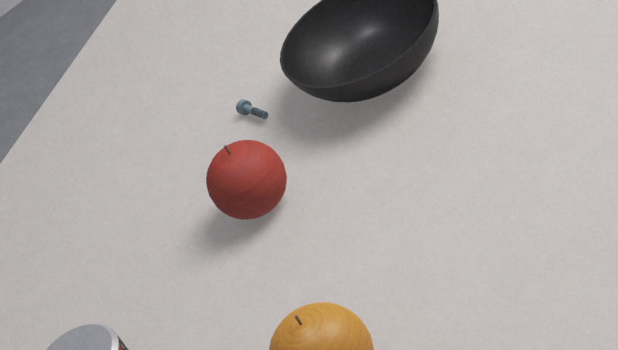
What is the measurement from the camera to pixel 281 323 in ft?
3.72

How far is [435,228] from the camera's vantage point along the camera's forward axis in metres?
1.24

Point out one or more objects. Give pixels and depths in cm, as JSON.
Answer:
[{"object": "bolt", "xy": [248, 109], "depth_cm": 147.4}]

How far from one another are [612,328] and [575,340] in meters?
0.03

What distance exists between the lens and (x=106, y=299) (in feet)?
4.49

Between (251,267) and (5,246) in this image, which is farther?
(5,246)

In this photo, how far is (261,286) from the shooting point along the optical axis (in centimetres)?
128.6

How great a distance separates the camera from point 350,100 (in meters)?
1.39

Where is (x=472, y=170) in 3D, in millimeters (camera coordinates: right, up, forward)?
(143, 4, 1275)

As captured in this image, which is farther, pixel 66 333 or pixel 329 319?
pixel 66 333

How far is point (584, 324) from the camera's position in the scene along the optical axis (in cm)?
109.5

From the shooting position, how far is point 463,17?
144.8 cm

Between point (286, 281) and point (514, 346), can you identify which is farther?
point (286, 281)

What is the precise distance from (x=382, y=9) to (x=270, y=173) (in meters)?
0.25

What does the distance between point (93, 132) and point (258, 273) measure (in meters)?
0.37

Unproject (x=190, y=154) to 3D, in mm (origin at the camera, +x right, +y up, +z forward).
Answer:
(-120, 21, 1482)

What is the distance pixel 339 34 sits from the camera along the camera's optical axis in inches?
58.37

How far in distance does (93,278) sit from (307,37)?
1.055 ft
